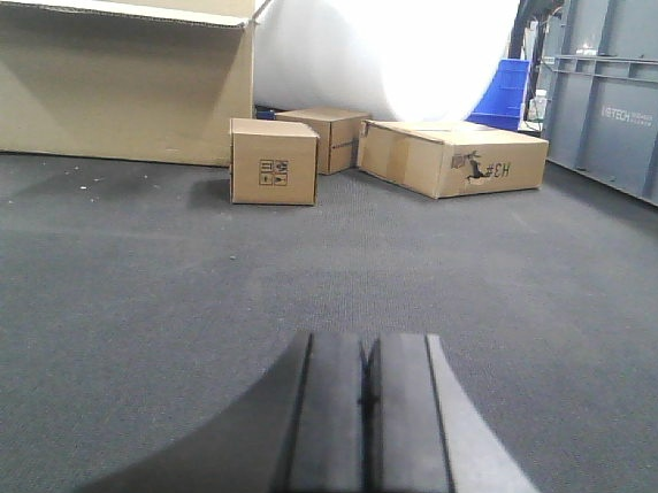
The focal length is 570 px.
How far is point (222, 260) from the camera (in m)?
0.568
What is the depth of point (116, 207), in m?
0.703
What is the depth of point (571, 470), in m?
0.317
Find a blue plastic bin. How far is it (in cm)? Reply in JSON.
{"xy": [497, 109], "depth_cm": 148.5}
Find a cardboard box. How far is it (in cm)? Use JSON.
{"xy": [438, 160], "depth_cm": 86.2}
